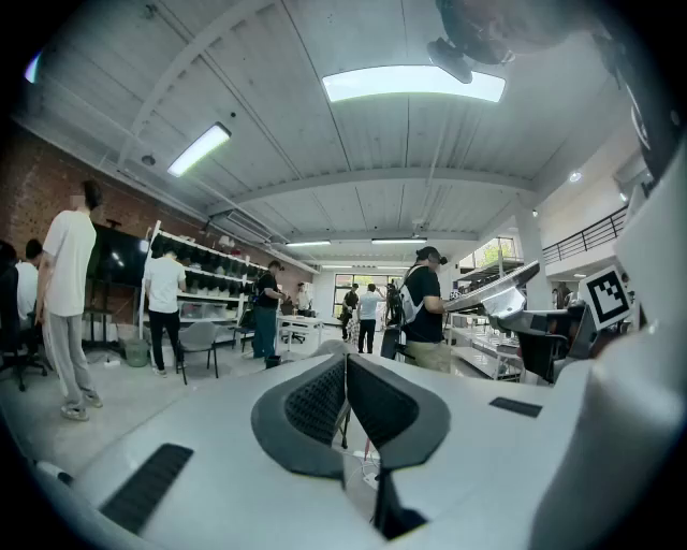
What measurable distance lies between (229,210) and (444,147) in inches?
144.29

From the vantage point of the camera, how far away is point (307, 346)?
144.48 inches

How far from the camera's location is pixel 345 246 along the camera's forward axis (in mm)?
4819

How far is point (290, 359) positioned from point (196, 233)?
303.6 centimetres

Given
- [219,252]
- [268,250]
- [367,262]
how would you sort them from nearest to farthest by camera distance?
[219,252] → [268,250] → [367,262]

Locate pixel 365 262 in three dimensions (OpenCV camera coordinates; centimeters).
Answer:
(68.9, -38.4, 520.7)

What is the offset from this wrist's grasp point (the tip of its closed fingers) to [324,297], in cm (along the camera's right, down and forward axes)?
(-68.2, 72.9, 543.1)

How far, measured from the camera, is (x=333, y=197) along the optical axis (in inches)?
102.30

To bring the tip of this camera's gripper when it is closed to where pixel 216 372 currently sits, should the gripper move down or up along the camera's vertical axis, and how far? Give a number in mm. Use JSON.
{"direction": "down", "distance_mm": 1220}

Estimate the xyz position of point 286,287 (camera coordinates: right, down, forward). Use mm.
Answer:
(-1984, 441, 5343)

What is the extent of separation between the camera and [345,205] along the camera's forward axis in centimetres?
284.3

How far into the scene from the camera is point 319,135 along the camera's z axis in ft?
4.771

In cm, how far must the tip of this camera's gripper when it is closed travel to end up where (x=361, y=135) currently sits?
204.7

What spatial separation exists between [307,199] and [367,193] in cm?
106.1

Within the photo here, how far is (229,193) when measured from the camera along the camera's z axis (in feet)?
8.004

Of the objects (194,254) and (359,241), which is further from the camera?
(359,241)

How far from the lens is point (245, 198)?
7.980 ft

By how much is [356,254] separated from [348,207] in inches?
98.39

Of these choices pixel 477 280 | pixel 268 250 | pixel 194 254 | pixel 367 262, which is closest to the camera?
pixel 194 254

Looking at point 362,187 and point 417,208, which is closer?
point 362,187

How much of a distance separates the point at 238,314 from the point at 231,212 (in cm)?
212.2

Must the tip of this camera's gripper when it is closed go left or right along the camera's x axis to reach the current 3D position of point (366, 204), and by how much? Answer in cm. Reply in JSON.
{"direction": "right", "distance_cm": 39.3}

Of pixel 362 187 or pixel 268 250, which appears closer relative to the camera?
pixel 362 187

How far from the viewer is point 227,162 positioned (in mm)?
1722

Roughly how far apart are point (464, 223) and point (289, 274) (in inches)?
207.81

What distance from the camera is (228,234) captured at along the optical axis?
3.366m

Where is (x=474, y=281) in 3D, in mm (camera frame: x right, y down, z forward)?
(2871, 166, 3001)
